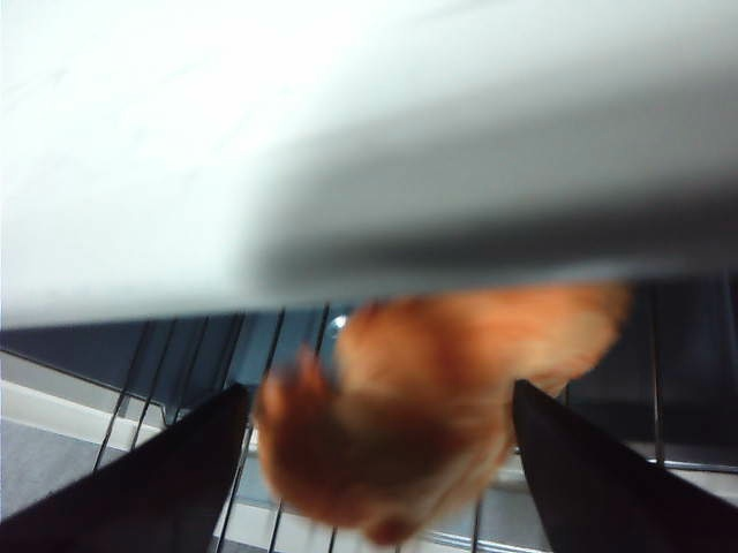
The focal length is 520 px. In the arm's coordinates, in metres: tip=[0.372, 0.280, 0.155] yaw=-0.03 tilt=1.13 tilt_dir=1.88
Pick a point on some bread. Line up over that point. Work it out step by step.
Bread: pixel (427, 402)
Spot straight below the gripper: (382, 399)
Offset right in the picture ≈ 0.012 m
Offset up in the picture ≈ -0.004 m
Picture right, in the arm's axes = (cos(yaw), sin(yaw)) = (cos(-0.03), sin(-0.03)) = (1.000, -0.030)
Picture up, in the arm's axes = (-sin(yaw), cos(yaw)) = (0.030, 1.000)
Move = offset right × picture right + offset up × picture up = 0.012 × (1.000, -0.030) + (-0.004) × (0.030, 1.000) = (0.012, -0.004) m
Target = tip + move = (0.372, 0.280) + (0.012, -0.004) = (0.384, 0.276) m
Distance to move = √(0.012² + (-0.004)²) = 0.013 m
Lined up already (within 0.02 m)? 0.013 < 0.02, so yes
